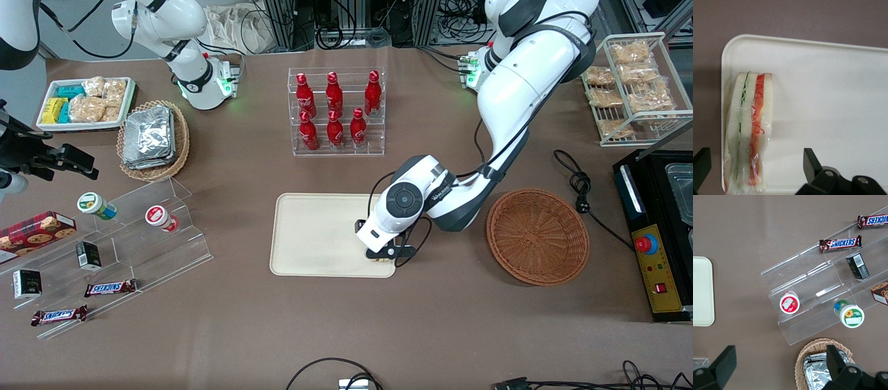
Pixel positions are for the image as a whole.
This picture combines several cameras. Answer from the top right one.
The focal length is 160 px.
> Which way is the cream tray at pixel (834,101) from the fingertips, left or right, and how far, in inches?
Right 4.5 inches.
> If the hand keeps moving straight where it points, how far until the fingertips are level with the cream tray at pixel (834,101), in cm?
Roughly 9.0 centimeters.
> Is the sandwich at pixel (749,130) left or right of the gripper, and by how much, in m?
Left 0.010 meters.
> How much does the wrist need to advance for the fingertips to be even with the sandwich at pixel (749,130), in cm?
Roughly 1.4 centimeters.
